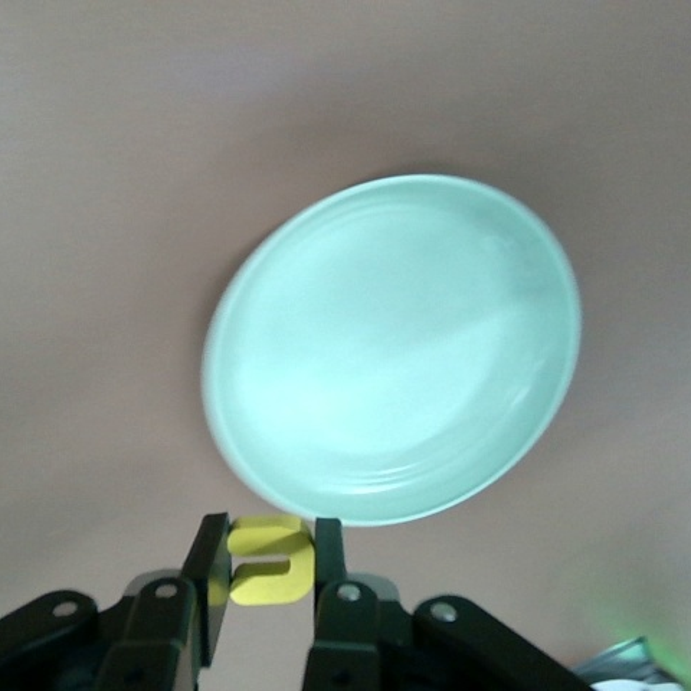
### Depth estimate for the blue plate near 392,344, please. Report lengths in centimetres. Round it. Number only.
31

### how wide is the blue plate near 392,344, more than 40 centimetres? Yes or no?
no

